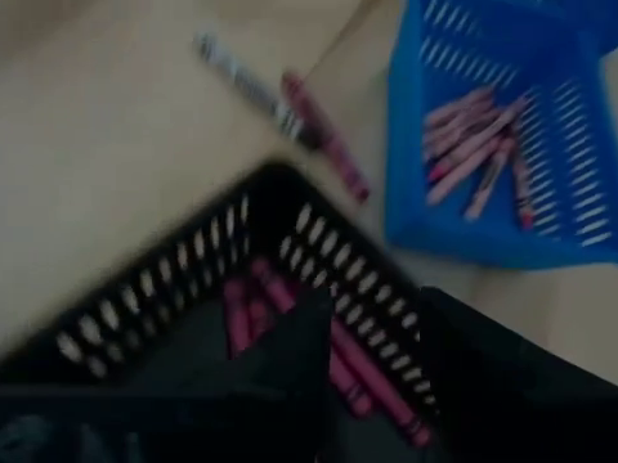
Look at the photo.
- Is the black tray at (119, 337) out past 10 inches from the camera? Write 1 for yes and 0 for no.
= 0
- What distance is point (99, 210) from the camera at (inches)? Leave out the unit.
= 7.2
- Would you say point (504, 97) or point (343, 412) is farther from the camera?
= point (504, 97)
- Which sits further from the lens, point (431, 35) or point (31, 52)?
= point (431, 35)
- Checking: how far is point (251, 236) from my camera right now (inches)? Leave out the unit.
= 6.7
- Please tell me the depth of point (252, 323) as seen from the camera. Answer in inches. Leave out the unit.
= 7.0
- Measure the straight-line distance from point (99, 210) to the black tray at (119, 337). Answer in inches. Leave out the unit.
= 2.5
